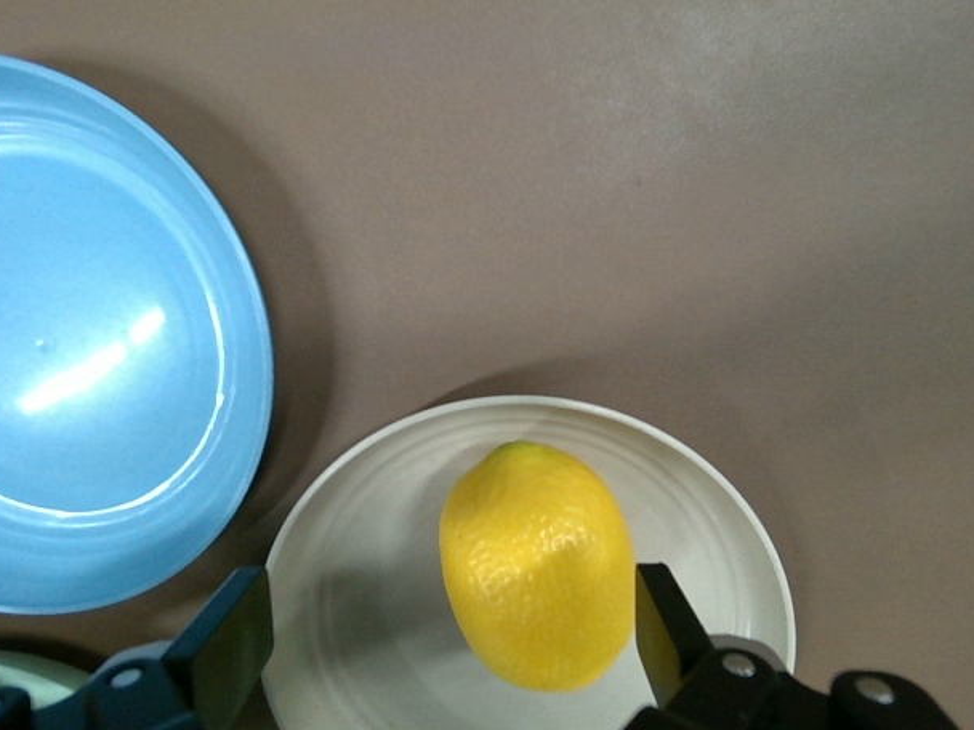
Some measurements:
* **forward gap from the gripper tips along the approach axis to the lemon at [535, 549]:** 25 millimetres
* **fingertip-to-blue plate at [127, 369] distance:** 156 millimetres
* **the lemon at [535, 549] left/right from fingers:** 23 millimetres to the right
